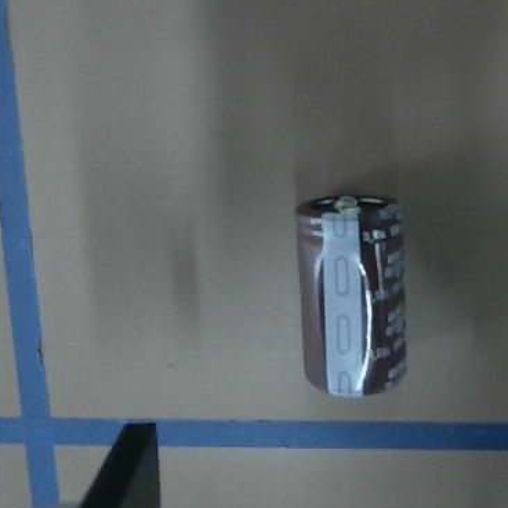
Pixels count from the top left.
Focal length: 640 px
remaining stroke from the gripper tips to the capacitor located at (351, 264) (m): 0.012
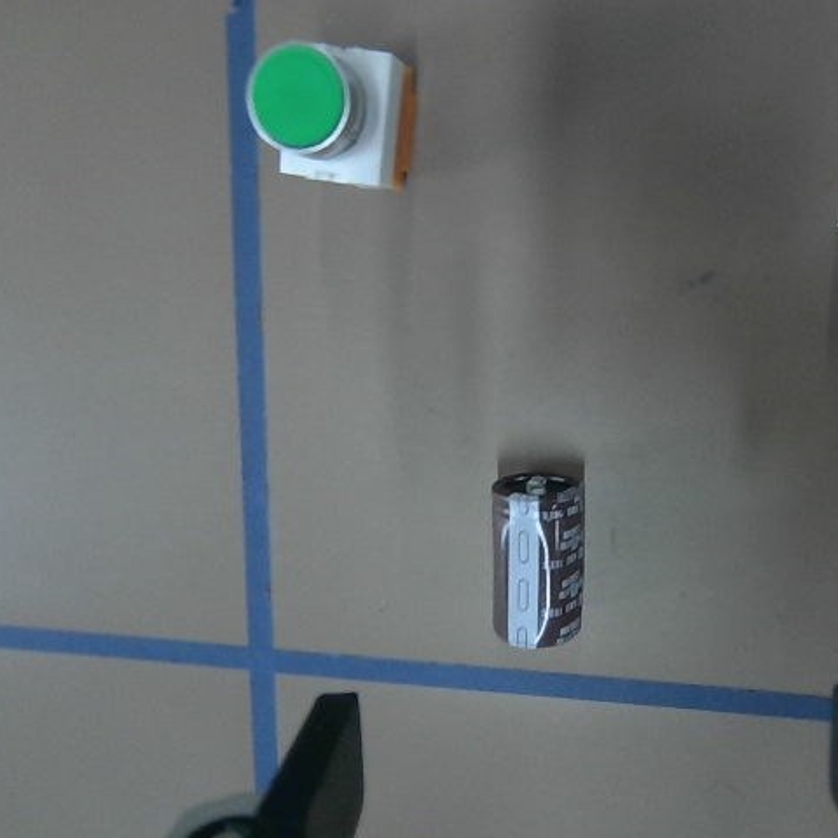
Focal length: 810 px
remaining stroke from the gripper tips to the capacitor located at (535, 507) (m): 0.093
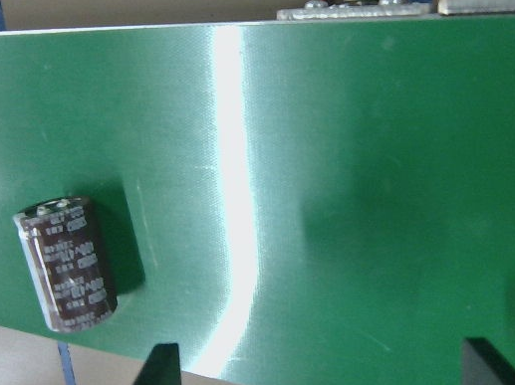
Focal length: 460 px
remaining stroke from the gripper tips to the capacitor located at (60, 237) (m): 0.033
